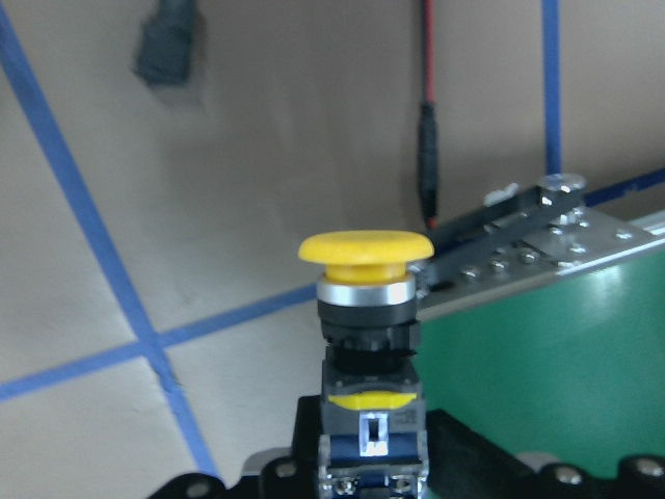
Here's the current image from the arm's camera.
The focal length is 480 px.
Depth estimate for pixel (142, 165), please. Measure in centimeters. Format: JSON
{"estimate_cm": 22.0}
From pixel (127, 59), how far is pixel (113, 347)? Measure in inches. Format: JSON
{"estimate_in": 5.6}
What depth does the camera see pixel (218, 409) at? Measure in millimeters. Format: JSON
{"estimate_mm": 280}
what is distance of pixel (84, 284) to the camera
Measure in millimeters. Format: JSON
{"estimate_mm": 234}
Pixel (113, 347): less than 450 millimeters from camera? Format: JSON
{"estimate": true}
